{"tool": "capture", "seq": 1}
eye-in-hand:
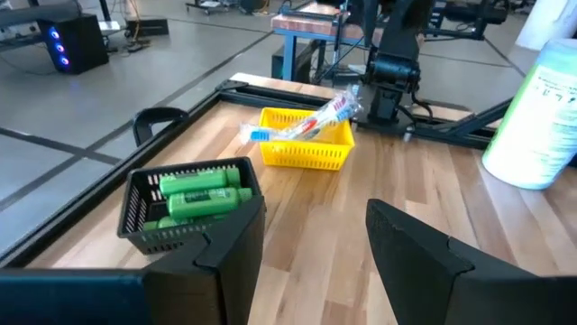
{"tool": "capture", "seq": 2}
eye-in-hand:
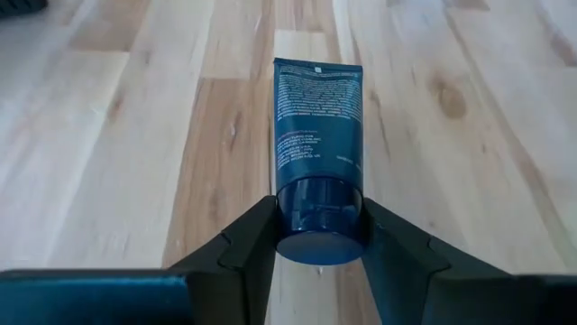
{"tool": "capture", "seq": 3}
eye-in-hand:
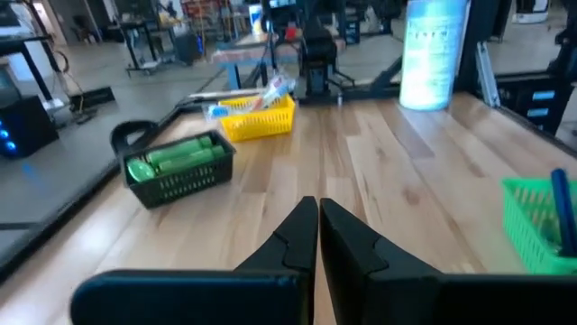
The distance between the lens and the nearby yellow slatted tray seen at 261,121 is 22.5 inches.
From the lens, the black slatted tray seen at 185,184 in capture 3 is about 16.4 inches away.
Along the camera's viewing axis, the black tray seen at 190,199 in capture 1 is 13.5 inches out.
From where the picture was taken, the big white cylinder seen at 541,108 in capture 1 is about 16.5 inches away.
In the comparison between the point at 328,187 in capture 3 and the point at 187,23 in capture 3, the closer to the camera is the point at 328,187 in capture 3.
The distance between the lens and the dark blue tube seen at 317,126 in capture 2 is 4.2 inches.
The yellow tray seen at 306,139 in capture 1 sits 19.0 inches from the camera.
